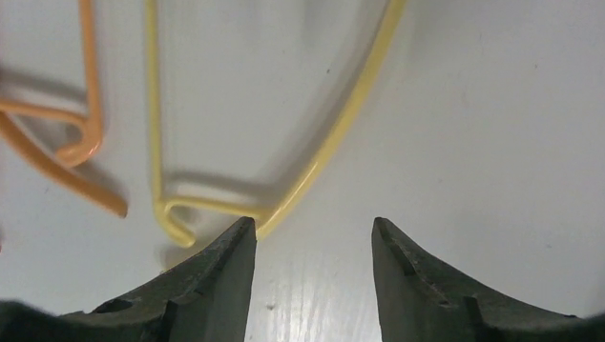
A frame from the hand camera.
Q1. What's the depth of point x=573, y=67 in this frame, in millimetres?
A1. 168

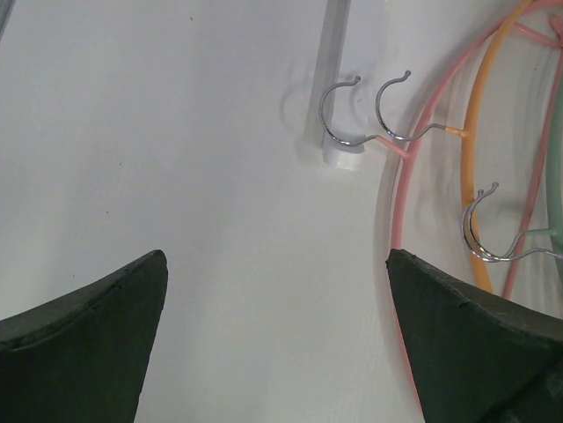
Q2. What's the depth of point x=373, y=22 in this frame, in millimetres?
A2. 313

